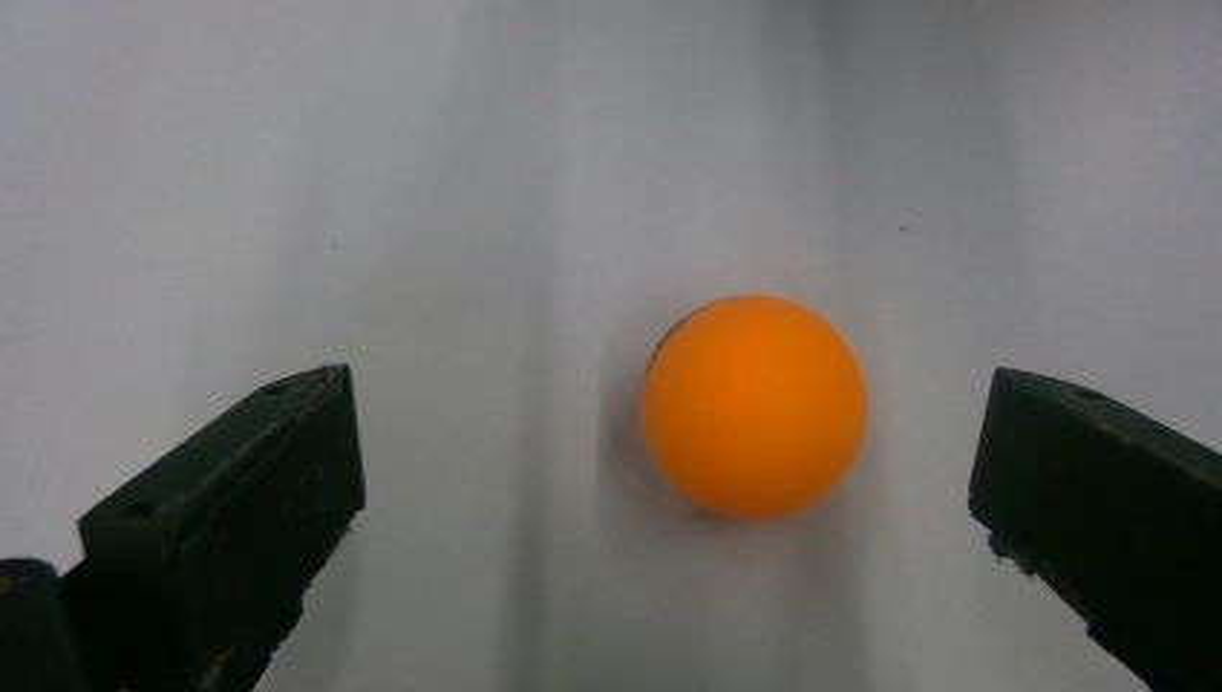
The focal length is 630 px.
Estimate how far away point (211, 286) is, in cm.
15.7
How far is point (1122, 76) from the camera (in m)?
0.150
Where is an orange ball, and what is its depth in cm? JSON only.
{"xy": [753, 387], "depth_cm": 9.9}
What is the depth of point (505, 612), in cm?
13.1
